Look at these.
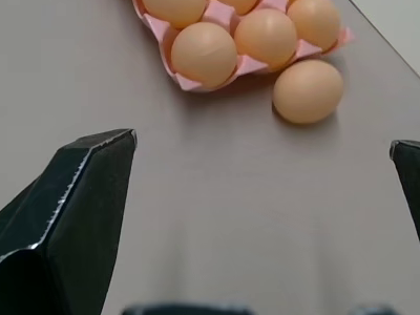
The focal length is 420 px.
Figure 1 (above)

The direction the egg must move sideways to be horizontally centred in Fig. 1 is left.
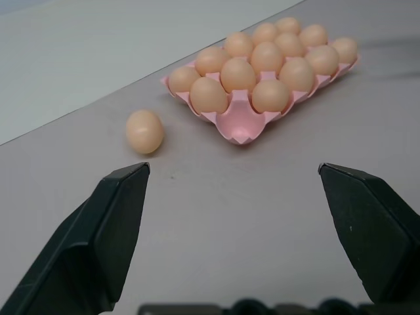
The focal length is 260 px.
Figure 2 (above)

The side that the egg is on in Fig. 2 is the left.
